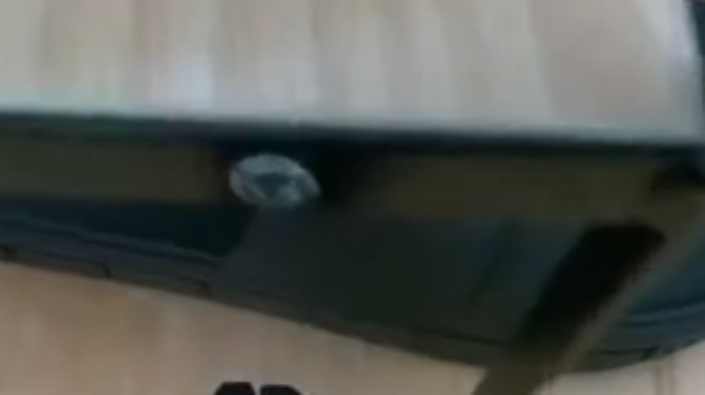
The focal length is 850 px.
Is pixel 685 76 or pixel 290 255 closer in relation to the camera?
pixel 685 76

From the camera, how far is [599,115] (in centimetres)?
7.4

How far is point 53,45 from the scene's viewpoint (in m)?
0.071

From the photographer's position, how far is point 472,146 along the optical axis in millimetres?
71

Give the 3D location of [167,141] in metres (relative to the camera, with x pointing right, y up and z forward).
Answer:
(-0.016, 0.005, 0.070)

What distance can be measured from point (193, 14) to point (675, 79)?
0.132ft

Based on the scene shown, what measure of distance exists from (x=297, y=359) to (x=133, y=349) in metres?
0.043

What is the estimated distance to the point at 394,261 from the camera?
21.4 cm

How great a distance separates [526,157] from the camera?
0.239ft

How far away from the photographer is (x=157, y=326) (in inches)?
8.54

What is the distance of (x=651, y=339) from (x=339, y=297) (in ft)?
0.242

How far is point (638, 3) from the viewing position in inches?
3.10

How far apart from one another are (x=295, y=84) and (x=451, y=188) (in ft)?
0.054

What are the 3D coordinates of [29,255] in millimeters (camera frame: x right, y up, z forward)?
(-86, -15, 214)

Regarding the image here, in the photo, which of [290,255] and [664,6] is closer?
[664,6]

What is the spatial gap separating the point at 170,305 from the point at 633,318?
0.113 meters

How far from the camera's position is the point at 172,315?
0.219 metres

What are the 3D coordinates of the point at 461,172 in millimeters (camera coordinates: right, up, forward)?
(9, 2, 74)

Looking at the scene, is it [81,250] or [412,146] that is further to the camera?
[81,250]

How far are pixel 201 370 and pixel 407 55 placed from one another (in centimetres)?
15.6

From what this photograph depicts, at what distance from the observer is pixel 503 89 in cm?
7.3
